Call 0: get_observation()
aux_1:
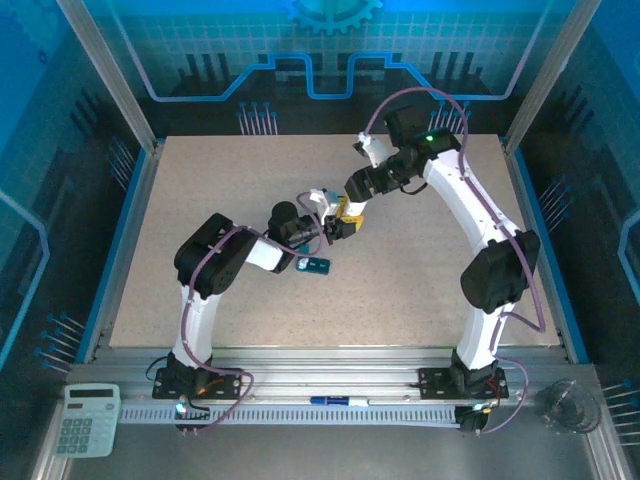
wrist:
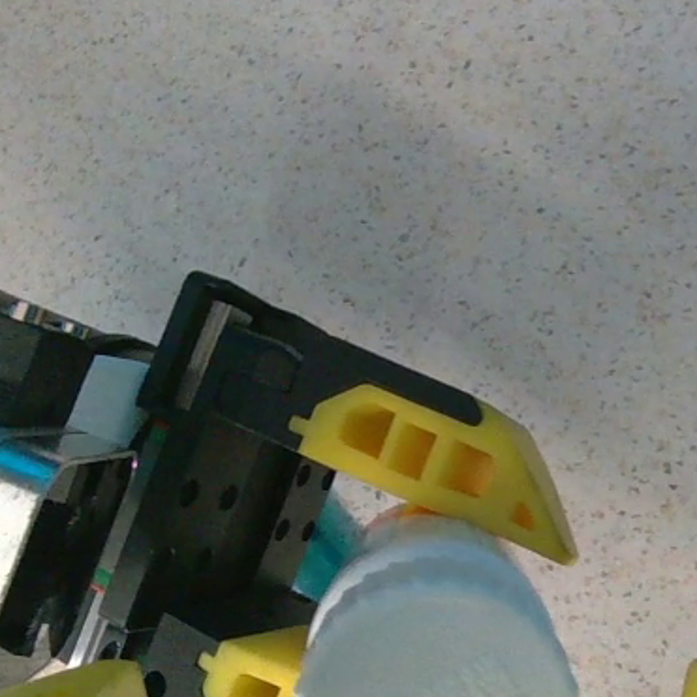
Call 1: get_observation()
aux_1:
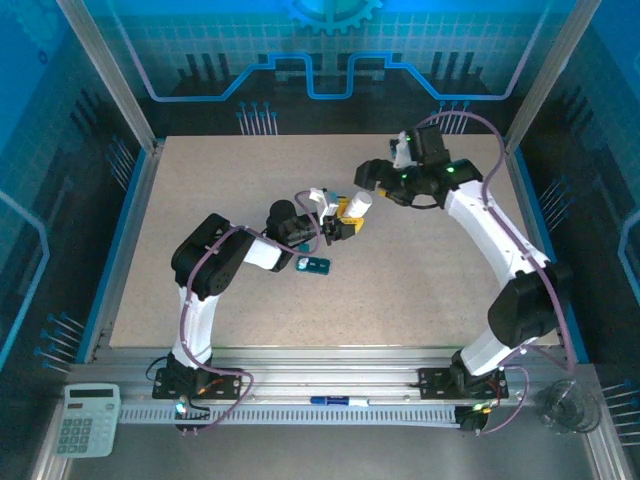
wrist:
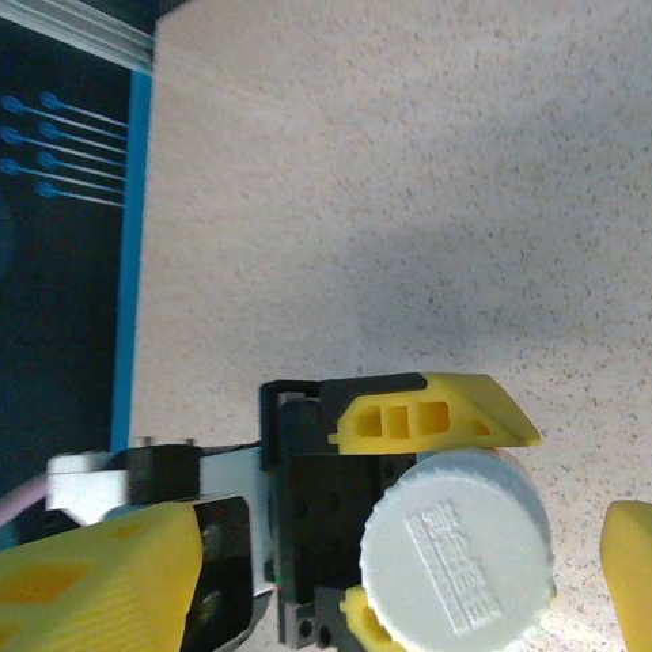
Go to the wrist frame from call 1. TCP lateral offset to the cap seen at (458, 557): 1.2 centimetres right
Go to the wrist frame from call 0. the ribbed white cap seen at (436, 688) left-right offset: 0.4 centimetres right
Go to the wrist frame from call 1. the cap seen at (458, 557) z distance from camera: 11.0 centimetres
